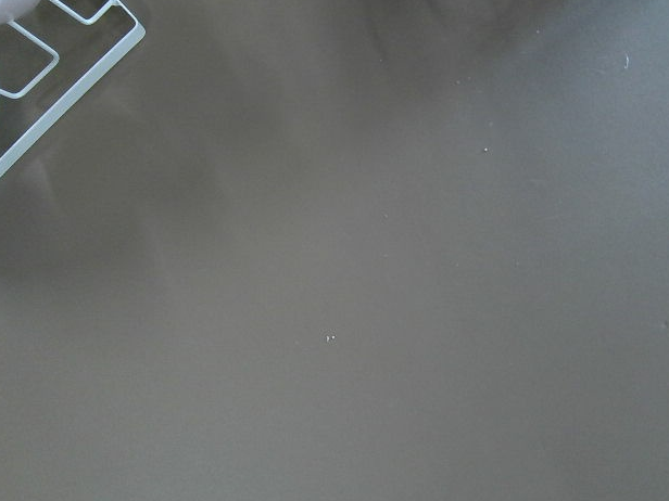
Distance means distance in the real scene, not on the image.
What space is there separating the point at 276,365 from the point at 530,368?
0.18 meters

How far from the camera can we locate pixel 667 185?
0.35 meters

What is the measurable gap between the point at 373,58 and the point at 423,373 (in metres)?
0.22

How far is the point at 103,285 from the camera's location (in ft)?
1.16

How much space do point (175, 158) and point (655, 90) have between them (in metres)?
0.34

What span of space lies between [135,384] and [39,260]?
0.11 metres

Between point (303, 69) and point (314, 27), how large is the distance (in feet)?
0.10

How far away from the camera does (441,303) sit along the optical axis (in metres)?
0.35

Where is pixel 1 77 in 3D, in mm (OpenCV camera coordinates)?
(-232, -121, 352)

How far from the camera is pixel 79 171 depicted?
355mm

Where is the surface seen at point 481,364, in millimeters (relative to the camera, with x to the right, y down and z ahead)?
(102, 80, 350)

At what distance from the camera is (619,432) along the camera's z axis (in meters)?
0.35

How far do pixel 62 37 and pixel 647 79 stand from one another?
412 millimetres

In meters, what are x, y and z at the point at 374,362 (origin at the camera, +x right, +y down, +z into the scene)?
(0.028, 0.078, 0.351)

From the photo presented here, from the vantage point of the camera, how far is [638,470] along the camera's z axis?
348mm

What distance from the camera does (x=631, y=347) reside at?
349 mm

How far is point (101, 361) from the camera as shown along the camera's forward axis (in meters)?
0.35

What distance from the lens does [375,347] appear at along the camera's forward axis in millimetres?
351
